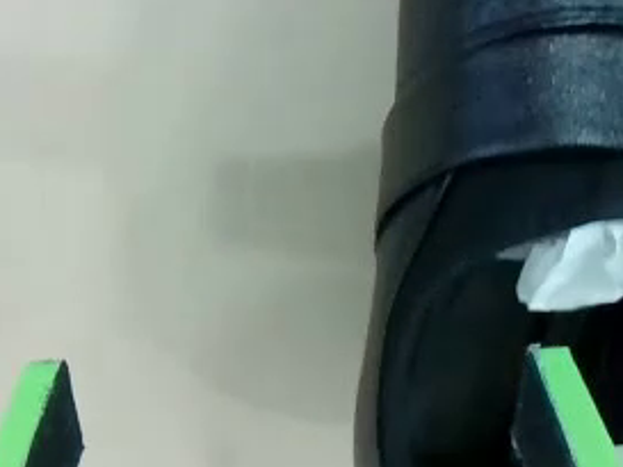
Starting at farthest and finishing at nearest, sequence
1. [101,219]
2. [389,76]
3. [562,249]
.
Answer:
[101,219] > [389,76] > [562,249]

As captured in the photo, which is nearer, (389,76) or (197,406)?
(389,76)

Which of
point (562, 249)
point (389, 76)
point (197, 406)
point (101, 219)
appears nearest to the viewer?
point (562, 249)

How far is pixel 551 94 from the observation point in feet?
0.449

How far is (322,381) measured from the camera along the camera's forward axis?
10.43 inches

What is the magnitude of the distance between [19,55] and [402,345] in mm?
143

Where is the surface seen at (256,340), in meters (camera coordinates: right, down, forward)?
(-0.017, 0.034, 0.260)

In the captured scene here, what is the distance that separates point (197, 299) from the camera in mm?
255

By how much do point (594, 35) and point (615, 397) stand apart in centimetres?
8.9

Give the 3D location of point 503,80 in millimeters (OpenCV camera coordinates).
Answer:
(34, -27, 143)

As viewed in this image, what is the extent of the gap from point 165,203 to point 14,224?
1.99 inches

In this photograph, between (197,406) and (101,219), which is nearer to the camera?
(101,219)

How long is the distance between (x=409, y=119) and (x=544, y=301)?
4.9cm

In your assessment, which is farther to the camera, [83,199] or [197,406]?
[197,406]

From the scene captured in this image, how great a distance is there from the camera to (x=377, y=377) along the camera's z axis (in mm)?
169

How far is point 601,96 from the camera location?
0.441 ft

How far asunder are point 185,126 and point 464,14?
104 mm

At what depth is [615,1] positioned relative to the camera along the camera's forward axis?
14.3 cm

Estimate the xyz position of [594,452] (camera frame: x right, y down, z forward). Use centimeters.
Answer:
(3.9, 3.1, 10.8)

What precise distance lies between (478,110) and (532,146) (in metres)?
0.014

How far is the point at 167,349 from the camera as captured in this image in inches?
10.36

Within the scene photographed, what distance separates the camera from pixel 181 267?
252mm

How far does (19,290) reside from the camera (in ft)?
0.848
